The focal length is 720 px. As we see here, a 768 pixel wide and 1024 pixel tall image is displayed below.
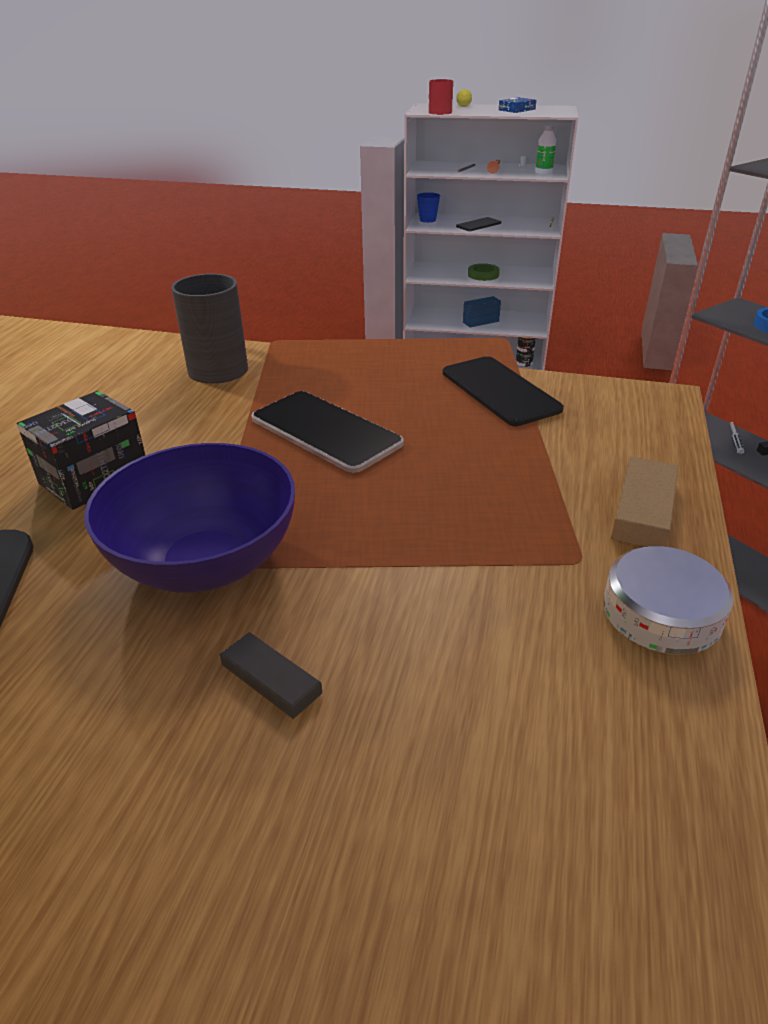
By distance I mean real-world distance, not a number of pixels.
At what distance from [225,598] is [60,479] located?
20.2 centimetres

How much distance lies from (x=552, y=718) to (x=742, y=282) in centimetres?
152.4

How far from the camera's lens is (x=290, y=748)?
45.0 centimetres

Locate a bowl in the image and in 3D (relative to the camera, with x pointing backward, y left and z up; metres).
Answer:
(192, 515), at (-0.624, 0.166, -0.003)

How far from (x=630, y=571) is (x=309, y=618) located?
239 millimetres

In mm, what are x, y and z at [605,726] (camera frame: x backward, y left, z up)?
(-460, -141, -137)

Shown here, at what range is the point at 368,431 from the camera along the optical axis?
738 mm

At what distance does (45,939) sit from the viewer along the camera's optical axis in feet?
1.189

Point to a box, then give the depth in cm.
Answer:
(80,445), 63.0 cm

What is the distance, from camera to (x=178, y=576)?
50.3 cm

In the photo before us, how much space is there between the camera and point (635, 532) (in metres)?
0.596

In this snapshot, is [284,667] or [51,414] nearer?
[284,667]

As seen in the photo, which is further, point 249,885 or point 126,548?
point 126,548

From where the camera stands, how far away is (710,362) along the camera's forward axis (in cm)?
277.0

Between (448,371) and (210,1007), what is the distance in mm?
663

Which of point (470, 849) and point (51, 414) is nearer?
point (470, 849)

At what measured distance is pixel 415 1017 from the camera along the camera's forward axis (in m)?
0.334

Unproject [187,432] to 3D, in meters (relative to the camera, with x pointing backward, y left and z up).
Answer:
(-0.758, 0.207, 0.084)

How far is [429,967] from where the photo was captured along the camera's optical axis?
0.350 m
